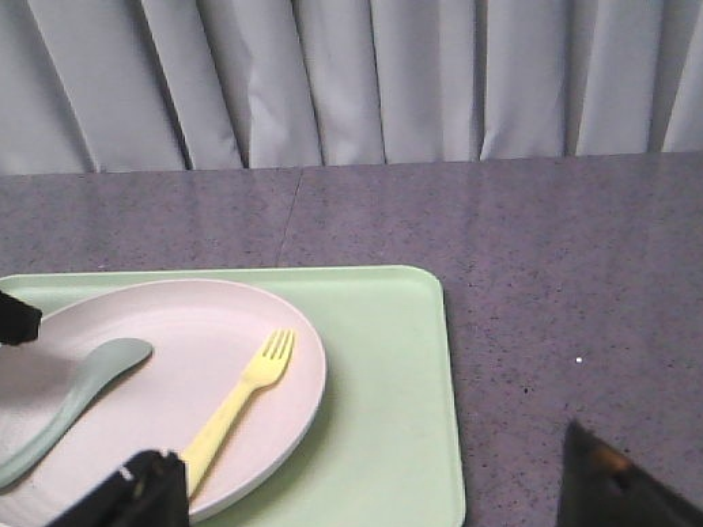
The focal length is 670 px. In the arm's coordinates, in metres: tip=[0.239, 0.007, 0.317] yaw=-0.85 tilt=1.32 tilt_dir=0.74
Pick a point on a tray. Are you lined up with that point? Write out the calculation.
Tray: pixel (386, 406)
Spot straight below the gripper: below the image
Offset right in the image: about -0.004 m
Offset up in the image: about 0.235 m
Image right, in the arm's axes = (cos(yaw), sin(yaw)) = (cos(-0.85), sin(-0.85)) = (0.660, -0.751)
Image up, in the arm's axes = (-sin(yaw), cos(yaw)) = (0.751, 0.660)
Move = offset right * image right + offset up * image up = -0.004 * (0.660, -0.751) + 0.235 * (0.751, 0.660) = (0.174, 0.158) m
New position = tip + move = (0.239, 0.007) + (0.174, 0.158) = (0.413, 0.165) m
Length of the move = sqrt(0.174^2 + 0.158^2) = 0.235 m
Lined up (within 0.02 m)? 0.235 >= 0.02, so no
